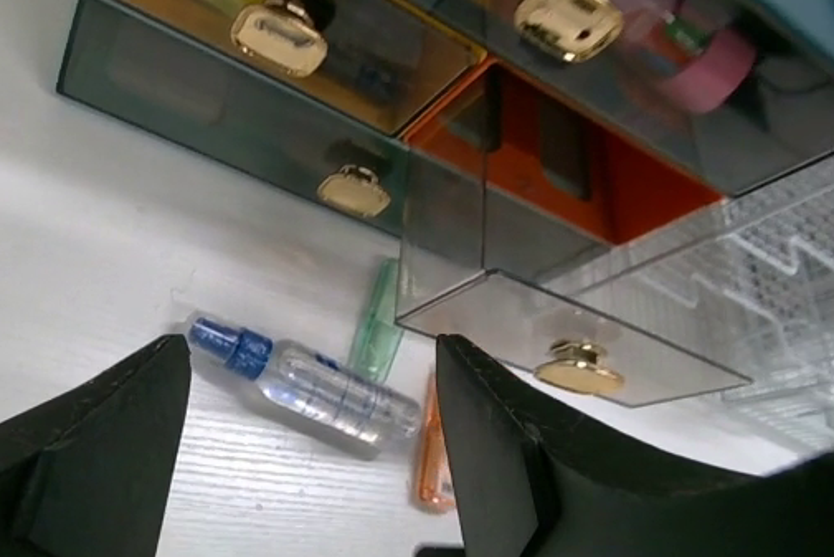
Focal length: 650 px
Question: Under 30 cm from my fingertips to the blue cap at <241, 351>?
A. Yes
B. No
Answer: A.

